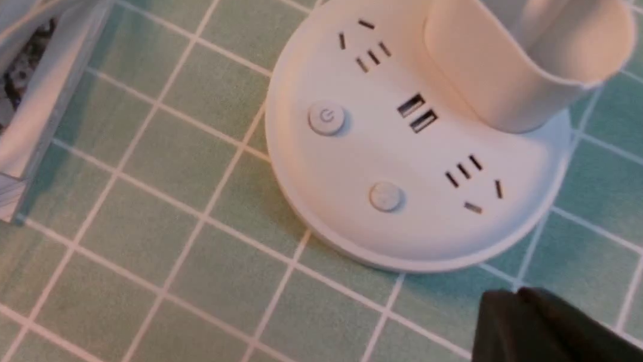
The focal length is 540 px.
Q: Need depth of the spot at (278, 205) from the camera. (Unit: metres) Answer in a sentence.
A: From the lens, the spot at (278, 205) is about 0.255 metres away.
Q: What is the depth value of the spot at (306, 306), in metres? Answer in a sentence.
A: In this image, the depth of the spot at (306, 306) is roughly 0.246 metres.
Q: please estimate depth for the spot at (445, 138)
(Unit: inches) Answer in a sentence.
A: From the viewpoint of this photo, the spot at (445, 138) is 9.1 inches away.
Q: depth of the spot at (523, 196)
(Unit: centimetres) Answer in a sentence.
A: From the lens, the spot at (523, 196) is about 22.7 centimetres away.
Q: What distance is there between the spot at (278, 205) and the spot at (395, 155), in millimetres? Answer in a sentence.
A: The direct distance between the spot at (278, 205) and the spot at (395, 155) works out to 62 millimetres.
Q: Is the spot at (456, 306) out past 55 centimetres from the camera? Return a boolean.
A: False
